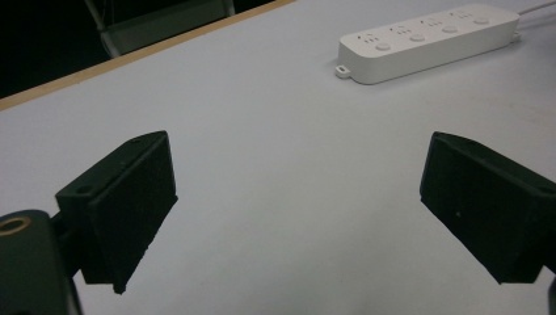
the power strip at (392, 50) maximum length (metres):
0.202
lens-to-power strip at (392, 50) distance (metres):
0.294
